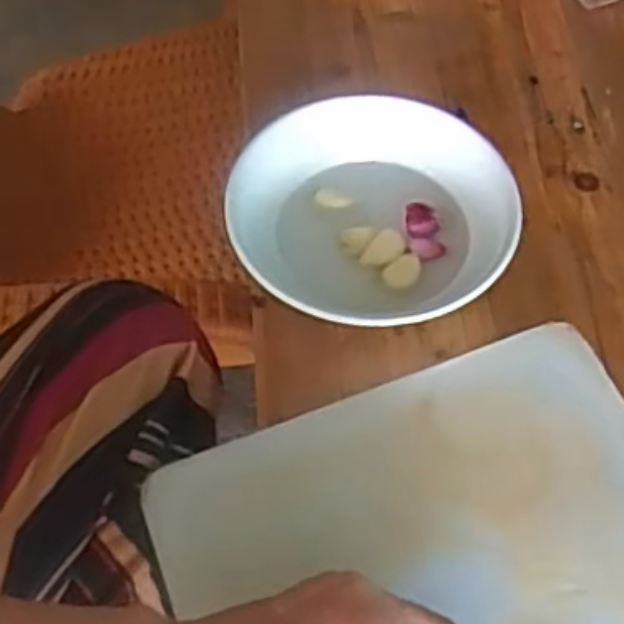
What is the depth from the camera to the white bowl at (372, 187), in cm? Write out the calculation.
Edge pixels: (224, 209), (523, 211)
Physical size across the line of sight ≈ 17.2 cm
Size in the image = √((523 - 224)² + (211 - 209)²) = 299 px
Focal length ≈ 920 px
Distance from the camera = focal length × physical size / size in the image = 920 × 17.2 / 299 = 52.9 cm
